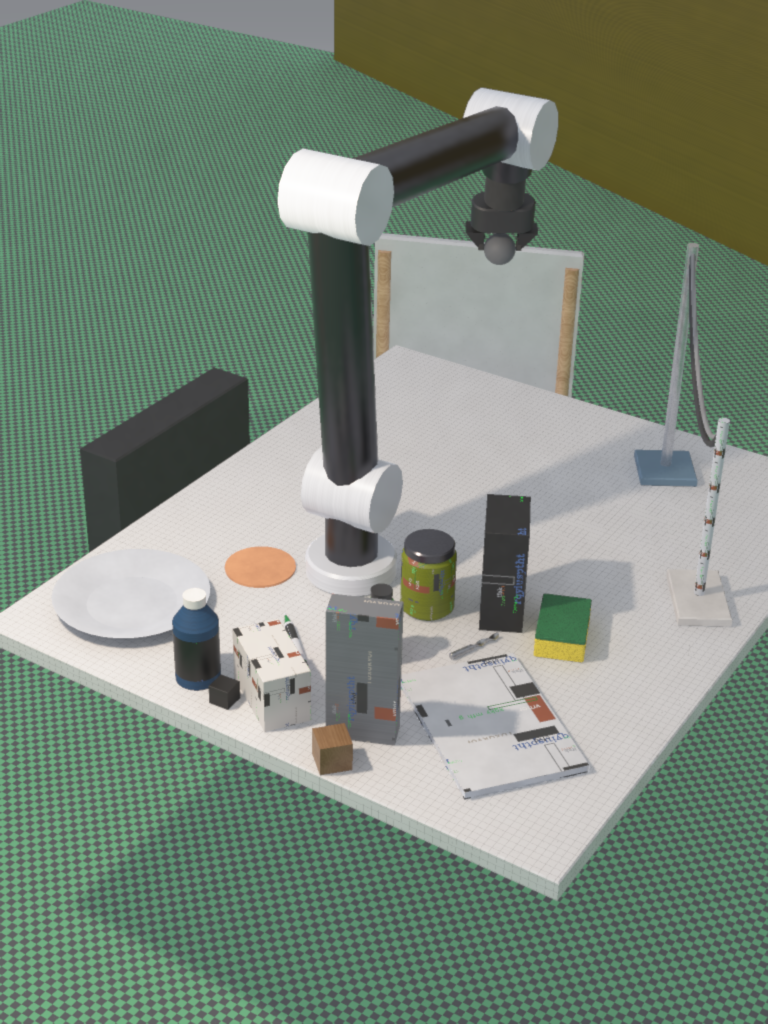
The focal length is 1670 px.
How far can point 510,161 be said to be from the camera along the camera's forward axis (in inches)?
96.50

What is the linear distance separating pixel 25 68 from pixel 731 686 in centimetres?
473.6

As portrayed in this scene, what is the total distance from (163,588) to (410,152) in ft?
2.34

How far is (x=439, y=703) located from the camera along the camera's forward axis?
2.18 meters

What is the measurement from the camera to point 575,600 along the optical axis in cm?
234.2

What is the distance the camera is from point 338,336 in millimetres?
2182

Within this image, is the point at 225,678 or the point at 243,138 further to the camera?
the point at 243,138

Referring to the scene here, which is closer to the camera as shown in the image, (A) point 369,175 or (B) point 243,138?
(A) point 369,175

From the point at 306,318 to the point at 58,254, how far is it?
93.1 centimetres

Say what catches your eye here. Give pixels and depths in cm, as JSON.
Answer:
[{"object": "bottle", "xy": [196, 642], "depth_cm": 216.8}, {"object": "ball", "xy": [499, 248], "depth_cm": 260.8}]

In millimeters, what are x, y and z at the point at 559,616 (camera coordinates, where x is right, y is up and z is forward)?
(243, -145, 2308)

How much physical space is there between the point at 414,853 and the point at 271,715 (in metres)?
1.02

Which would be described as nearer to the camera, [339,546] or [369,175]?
[369,175]

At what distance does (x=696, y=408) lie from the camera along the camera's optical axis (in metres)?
2.44

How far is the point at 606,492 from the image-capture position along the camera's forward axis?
8.742 feet

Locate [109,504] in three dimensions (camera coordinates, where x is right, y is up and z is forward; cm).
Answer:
(-58.9, 1.6, 358.0)

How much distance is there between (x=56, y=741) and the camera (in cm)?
331.5

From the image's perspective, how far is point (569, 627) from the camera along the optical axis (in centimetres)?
228.7
